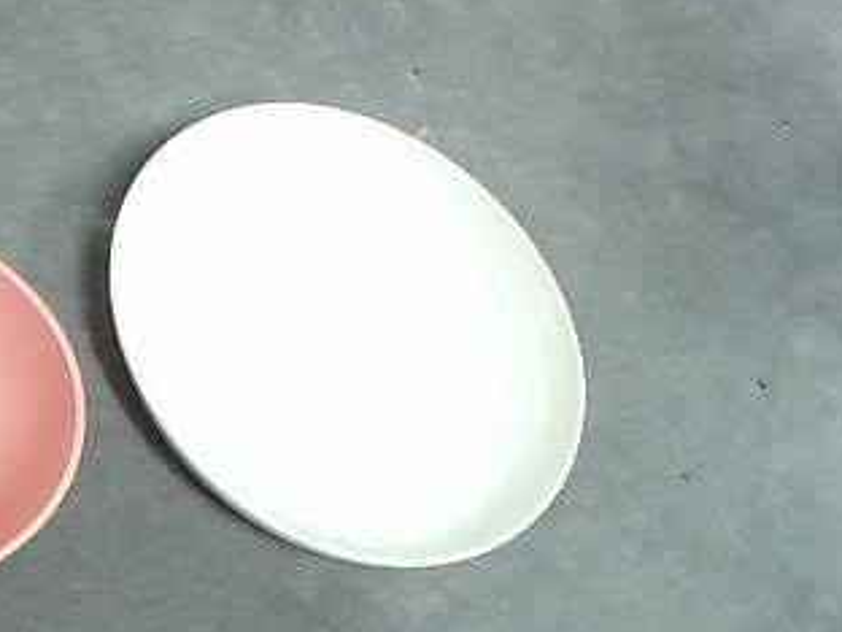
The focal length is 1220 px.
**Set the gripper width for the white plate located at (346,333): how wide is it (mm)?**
200 mm.

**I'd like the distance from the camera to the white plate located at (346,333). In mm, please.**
488 mm.

